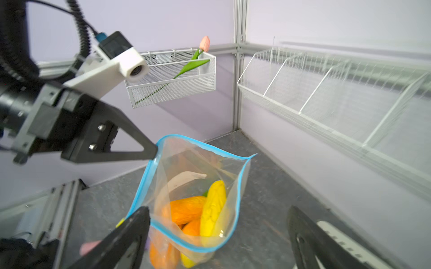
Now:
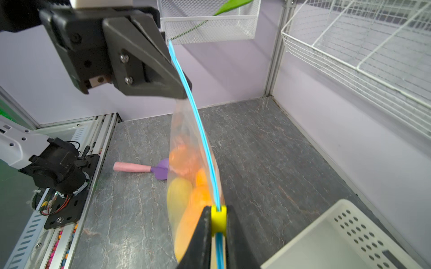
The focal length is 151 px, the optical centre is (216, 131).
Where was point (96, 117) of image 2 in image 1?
[52, 190]
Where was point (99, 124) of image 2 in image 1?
[57, 198]
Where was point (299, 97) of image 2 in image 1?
[263, 129]
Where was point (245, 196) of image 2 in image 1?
[236, 242]
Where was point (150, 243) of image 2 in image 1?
out of view
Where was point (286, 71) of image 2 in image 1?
[247, 107]
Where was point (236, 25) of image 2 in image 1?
[198, 80]
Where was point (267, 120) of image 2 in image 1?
[240, 154]
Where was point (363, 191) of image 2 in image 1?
[333, 205]
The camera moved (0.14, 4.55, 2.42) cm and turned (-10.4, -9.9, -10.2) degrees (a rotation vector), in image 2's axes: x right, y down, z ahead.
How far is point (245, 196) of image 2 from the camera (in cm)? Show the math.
In image 1: (236, 242)
Lens distortion: small, but non-square pixels can throw off triangulation
Estimated depth: about 41.3 cm
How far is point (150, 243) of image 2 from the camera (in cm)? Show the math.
In image 1: out of view, so can't triangulate
Estimated depth: about 34.4 cm
